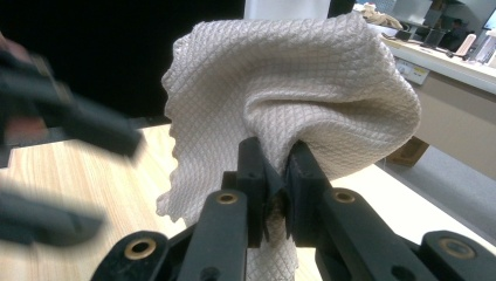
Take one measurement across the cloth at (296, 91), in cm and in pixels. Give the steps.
True size ≈ 11.0 cm
Edge pixels: (170, 131), (393, 61)
Size in pixels = √((393 − 170)² + (131 − 61)²) = 234 px
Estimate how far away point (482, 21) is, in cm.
340.4
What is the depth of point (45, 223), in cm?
9.5
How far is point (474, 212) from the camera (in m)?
1.53
